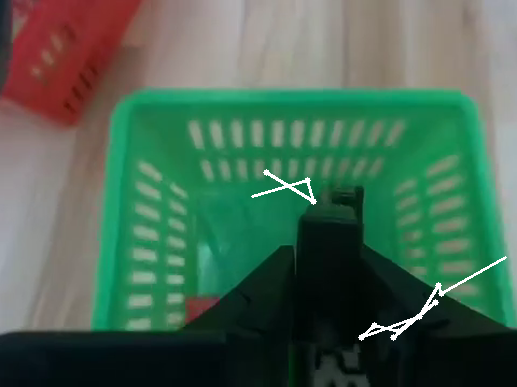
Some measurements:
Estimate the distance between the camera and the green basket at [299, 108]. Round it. 11 centimeters.
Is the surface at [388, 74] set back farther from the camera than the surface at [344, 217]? Yes.
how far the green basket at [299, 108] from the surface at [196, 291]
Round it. 9 centimeters.
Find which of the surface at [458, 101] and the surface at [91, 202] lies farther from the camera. The surface at [91, 202].
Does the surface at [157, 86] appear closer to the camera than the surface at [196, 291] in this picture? No.
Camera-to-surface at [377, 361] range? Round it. 8 centimeters.
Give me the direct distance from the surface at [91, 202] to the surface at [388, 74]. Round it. 16 centimeters.
